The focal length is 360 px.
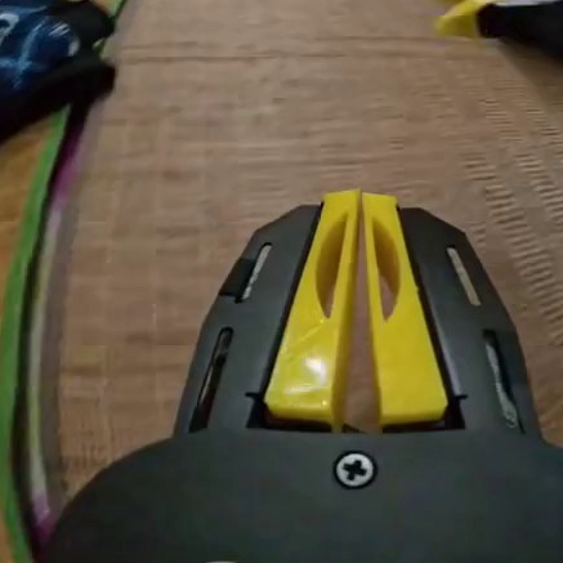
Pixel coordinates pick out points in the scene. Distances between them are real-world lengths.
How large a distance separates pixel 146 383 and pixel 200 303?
0.063 meters

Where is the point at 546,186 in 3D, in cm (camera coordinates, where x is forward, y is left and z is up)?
(28.2, -25.8, 8.3)

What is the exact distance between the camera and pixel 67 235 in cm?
26.8

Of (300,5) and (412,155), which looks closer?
(412,155)

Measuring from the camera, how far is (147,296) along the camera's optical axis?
0.823ft

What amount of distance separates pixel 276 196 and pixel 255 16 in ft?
1.045

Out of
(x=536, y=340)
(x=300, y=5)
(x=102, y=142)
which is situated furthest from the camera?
(x=300, y=5)

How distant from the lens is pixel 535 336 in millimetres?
220

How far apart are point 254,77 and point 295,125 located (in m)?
0.091

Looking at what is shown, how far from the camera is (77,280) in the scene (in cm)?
25.3

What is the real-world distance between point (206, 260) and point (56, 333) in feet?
0.395

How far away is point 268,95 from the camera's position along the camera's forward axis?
33.6 centimetres

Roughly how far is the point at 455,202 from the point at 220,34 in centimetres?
35.5

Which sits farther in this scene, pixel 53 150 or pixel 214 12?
pixel 214 12

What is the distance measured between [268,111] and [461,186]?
0.196 metres

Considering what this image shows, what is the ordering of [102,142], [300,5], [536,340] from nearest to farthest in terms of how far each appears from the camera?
[536,340]
[102,142]
[300,5]

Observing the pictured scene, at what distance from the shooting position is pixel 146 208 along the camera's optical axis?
28.1 cm

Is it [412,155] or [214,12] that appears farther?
[214,12]

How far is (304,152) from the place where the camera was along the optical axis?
30.0 cm

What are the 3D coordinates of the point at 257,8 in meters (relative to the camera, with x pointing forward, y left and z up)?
(0.424, 0.054, 0.379)

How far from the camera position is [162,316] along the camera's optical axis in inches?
9.69

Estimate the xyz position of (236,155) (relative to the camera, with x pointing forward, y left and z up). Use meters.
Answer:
(0.303, 0.042, 0.107)

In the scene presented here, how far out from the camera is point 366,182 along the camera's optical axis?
279 millimetres
